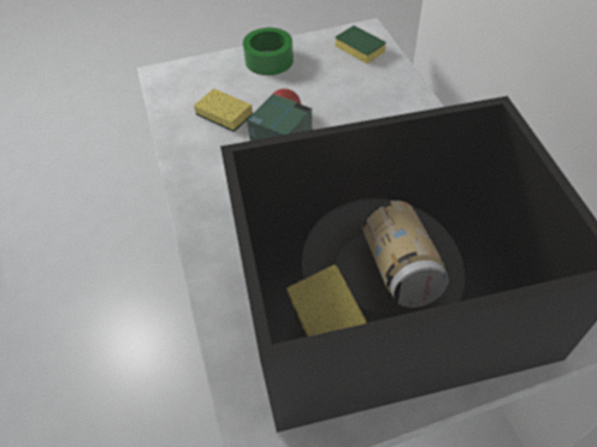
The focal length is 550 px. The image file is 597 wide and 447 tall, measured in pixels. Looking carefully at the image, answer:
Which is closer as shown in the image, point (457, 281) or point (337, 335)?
point (337, 335)

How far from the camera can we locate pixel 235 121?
102.3 cm

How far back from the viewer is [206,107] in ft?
3.426

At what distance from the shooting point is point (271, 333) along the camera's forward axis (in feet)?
2.546

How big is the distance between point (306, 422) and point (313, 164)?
0.336 m

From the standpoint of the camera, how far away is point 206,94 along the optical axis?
106.8 cm

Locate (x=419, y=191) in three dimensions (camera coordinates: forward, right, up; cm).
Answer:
(84.6, 18.9, 5.0)

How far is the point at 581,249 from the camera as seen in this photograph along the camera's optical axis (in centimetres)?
62.3

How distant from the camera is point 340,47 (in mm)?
1181

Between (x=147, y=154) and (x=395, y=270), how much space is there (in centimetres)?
164.9

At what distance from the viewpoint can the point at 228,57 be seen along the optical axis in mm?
1184

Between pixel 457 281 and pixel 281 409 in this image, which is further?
pixel 457 281

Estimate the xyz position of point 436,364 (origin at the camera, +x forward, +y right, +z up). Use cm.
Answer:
(63.5, 16.1, -16.5)

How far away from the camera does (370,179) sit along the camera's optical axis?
79.7cm

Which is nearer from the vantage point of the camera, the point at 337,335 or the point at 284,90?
the point at 337,335

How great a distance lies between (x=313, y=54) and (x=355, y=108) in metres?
0.198

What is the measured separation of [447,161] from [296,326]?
32.8 cm
